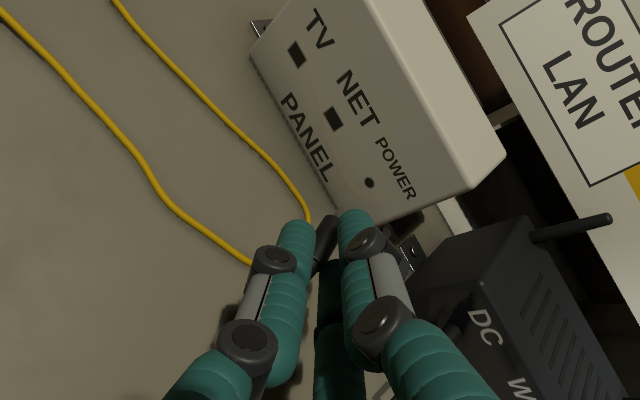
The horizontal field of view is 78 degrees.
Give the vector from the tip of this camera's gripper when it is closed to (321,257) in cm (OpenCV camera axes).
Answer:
(-0.4, 0.1, 0.7)

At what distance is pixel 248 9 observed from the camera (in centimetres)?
29.4

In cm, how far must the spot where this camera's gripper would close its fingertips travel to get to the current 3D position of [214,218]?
8.6

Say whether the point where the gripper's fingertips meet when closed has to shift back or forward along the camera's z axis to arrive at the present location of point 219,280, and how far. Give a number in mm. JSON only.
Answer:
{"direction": "forward", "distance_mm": 47}

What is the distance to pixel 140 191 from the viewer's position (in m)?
0.20

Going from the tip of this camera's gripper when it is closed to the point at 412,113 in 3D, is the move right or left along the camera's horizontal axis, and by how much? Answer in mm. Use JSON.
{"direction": "right", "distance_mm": 46}

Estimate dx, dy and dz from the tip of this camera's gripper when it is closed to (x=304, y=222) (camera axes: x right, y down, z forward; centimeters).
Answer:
(-1.1, -1.4, 0.4)

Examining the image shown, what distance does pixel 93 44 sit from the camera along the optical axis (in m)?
0.21

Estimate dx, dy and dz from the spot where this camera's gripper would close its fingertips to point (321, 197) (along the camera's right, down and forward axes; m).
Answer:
(-0.003, -0.025, 0.111)

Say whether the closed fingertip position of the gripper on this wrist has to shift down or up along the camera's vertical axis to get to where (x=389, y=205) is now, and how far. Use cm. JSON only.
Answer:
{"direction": "up", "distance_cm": 2.0}

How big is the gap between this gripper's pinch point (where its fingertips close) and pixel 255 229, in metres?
0.08

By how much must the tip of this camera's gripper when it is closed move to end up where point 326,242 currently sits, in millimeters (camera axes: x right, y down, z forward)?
(-1, -5, 12)

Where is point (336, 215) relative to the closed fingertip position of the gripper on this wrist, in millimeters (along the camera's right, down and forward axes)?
(4, -16, 26)

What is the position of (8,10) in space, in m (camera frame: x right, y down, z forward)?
(-0.151, -0.092, 0.192)

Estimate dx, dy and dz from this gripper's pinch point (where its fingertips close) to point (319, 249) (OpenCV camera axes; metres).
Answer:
(-0.004, -0.002, 0.008)

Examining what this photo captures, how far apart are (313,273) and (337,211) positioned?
3.7 centimetres

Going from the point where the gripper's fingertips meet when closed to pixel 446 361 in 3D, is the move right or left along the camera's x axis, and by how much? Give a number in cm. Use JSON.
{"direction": "right", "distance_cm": 1.9}

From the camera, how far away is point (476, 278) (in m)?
0.23
